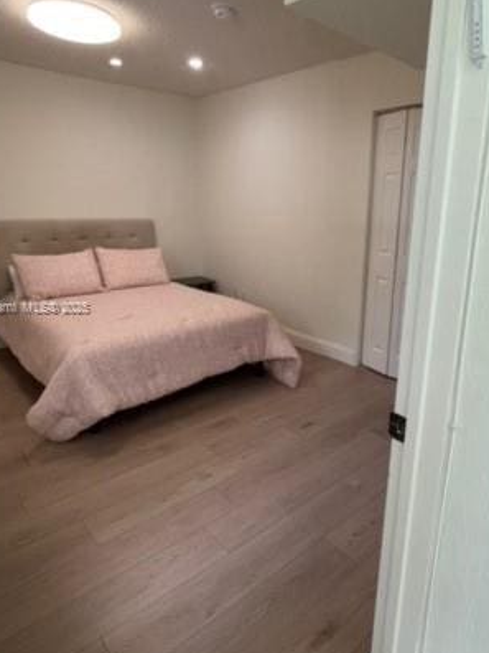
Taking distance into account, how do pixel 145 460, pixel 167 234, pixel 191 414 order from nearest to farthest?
pixel 145 460 → pixel 191 414 → pixel 167 234

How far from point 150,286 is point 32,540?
247cm

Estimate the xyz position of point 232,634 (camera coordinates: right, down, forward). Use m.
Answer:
(-0.02, 1.00, 1.44)

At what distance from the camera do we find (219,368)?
2.94 metres

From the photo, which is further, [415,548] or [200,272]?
[200,272]

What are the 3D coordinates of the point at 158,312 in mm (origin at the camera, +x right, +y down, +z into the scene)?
(-581, -110, 3086)

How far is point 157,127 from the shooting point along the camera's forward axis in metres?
4.39

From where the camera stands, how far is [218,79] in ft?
12.6

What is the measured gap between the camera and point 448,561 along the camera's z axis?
83 centimetres

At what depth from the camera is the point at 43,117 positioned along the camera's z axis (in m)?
3.85

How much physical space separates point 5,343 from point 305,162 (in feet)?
10.0

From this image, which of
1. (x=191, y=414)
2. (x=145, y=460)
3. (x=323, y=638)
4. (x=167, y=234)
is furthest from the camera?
(x=167, y=234)

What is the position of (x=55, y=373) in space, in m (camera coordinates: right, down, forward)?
(-1.04, 0.25, 2.54)

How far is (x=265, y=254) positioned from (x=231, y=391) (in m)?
1.60

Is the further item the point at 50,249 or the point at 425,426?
the point at 50,249

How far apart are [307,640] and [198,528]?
64cm

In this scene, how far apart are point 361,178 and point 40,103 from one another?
9.36 ft

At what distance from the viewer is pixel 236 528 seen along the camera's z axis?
6.12ft

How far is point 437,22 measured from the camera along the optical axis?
66 cm

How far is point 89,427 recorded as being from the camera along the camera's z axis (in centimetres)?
267

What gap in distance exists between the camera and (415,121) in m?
2.78

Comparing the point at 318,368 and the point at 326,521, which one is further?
the point at 318,368

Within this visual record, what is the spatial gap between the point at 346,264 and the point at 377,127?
1079 mm
